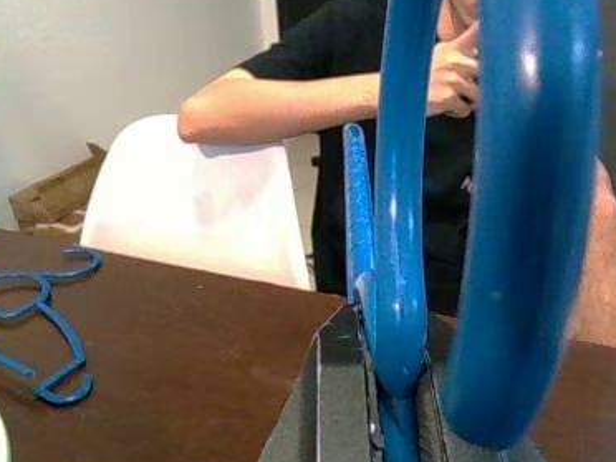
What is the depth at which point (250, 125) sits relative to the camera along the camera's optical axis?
79.8 cm

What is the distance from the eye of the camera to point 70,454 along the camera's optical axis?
0.452 m

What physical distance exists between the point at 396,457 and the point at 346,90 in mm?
715

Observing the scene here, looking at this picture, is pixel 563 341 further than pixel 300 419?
No

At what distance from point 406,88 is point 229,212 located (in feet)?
2.400

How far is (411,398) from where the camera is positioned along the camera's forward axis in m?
0.083

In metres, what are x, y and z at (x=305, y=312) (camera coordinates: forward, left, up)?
(0.588, 0.002, -0.070)

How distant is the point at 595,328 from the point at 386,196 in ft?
1.696

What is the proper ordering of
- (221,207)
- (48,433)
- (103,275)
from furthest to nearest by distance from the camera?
(221,207)
(103,275)
(48,433)

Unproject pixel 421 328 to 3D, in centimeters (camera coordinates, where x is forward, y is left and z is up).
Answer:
(8.5, -1.4, -1.2)

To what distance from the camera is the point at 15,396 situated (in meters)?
0.511

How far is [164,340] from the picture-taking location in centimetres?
56.4

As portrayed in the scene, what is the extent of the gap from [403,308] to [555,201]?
3.6 centimetres

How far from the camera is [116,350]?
55.6 cm

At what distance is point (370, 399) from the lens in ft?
0.258

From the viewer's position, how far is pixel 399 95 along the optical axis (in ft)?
0.324

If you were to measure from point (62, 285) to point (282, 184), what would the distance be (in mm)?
277

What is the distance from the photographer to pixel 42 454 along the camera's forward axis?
0.454 meters

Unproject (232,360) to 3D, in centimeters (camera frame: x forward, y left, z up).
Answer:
(53.1, 5.9, -10.1)

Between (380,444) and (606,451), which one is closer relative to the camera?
(380,444)

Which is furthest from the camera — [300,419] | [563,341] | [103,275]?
[103,275]

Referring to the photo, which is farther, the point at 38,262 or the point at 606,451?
the point at 38,262
